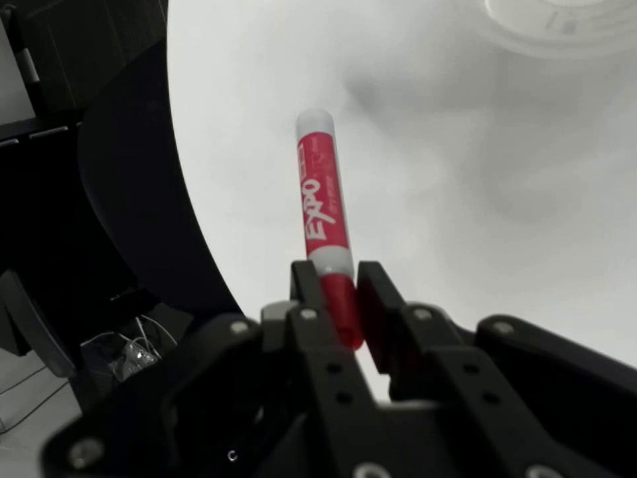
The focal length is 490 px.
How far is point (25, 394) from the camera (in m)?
1.695
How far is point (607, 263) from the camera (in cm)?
27.3
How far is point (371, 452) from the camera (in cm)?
7.3
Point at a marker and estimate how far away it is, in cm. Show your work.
Position in the image: (322, 188)
Edge pixels: (304, 234), (346, 228)
Apparent span = sqrt((346 - 304)^2 + (234 - 228)^2) = 42 px
Physical span ≈ 1.6 cm
Depth = focal length * physical span / apparent span = 490 * 1.6 / 42 = 18.7 cm
